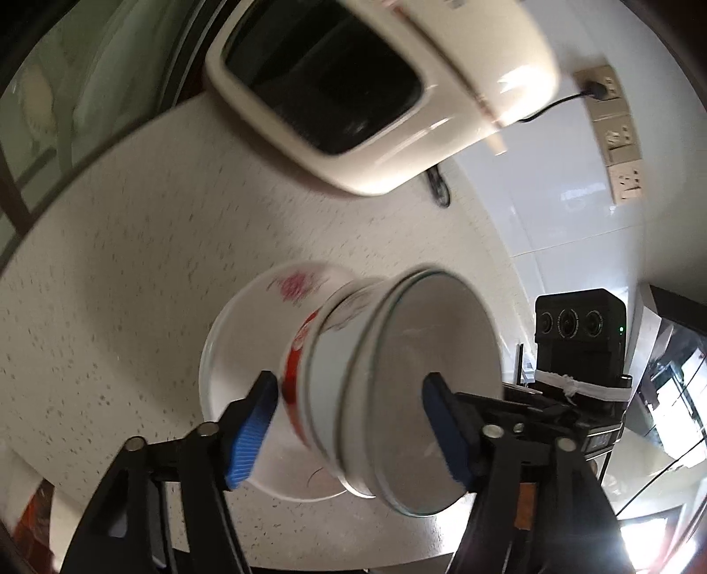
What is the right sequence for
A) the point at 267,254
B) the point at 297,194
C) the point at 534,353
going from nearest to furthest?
the point at 267,254, the point at 297,194, the point at 534,353

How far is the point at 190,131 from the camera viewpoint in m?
0.152

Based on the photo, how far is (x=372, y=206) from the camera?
28.4 centimetres

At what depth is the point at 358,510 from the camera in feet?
0.671

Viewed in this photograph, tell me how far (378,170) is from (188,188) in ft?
0.442

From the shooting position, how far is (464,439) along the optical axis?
71 millimetres

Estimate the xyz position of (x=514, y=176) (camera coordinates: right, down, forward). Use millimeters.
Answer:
(276, -213, 360)

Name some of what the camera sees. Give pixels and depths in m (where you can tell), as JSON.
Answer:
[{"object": "pale speckled counter", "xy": [132, 264], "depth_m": 0.123}, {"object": "wall socket", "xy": [606, 80]}, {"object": "red band", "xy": [293, 366]}, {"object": "cream appliance", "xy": [376, 88]}, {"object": "white plate", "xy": [230, 353]}]

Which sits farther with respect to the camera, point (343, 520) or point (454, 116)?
point (343, 520)

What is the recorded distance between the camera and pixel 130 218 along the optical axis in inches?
4.82

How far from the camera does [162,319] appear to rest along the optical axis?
13.4 cm

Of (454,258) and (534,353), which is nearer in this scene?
(454,258)

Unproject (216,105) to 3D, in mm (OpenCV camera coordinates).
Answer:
(-114, -171, 168)

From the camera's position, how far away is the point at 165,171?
0.459 ft

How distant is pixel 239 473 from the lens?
67 millimetres

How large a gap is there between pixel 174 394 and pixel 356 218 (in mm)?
222

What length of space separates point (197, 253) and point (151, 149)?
91 mm

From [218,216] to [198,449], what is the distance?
0.507ft
